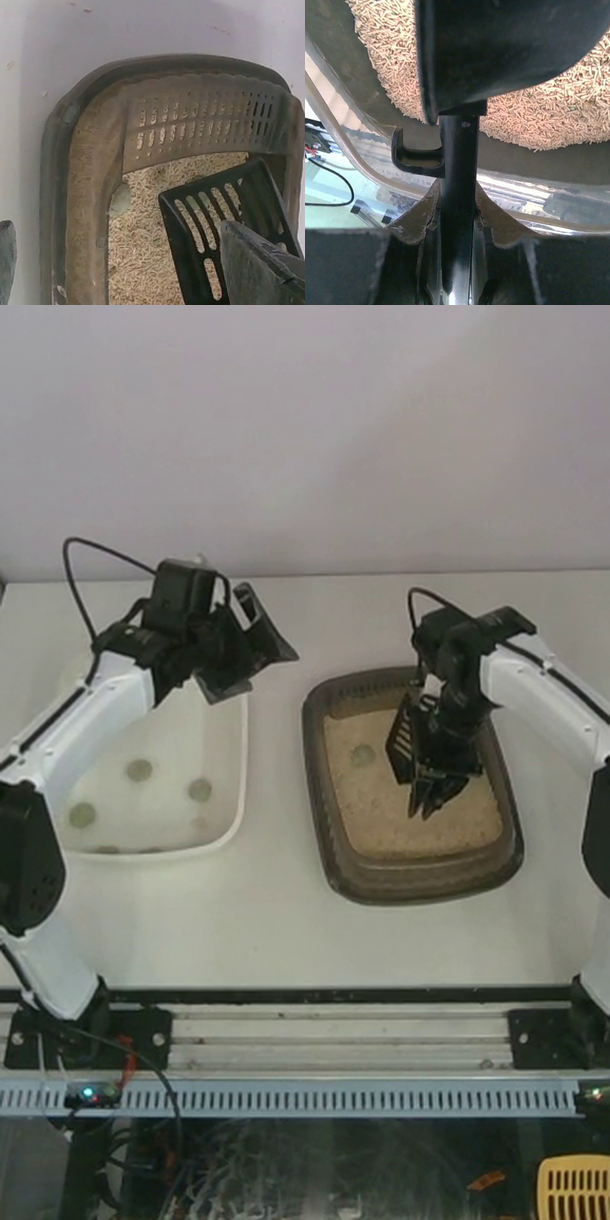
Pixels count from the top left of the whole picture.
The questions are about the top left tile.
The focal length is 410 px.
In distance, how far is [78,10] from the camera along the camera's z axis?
306 millimetres

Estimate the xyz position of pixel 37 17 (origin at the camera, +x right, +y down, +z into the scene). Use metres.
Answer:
(-0.080, -0.093, 0.286)

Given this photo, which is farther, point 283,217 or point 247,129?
point 247,129

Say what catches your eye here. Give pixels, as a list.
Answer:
- black slotted scoop (215, 244)

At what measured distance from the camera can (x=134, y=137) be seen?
0.863ft

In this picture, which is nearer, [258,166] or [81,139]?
[81,139]

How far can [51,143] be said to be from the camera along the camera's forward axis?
24.8 centimetres

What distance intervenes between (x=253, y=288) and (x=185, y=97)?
0.195m

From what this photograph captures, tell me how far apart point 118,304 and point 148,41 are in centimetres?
23.7

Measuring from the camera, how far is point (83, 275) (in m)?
0.252

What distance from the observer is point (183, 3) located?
1.216 feet

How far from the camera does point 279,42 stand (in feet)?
1.558

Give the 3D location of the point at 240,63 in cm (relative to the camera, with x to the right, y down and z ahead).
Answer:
(6.9, -7.0, 33.8)

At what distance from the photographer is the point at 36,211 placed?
312mm

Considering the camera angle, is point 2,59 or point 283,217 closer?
point 2,59

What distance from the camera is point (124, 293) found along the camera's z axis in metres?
0.376

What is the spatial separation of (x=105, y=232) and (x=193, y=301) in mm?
122

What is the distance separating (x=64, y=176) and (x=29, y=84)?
3.35 inches
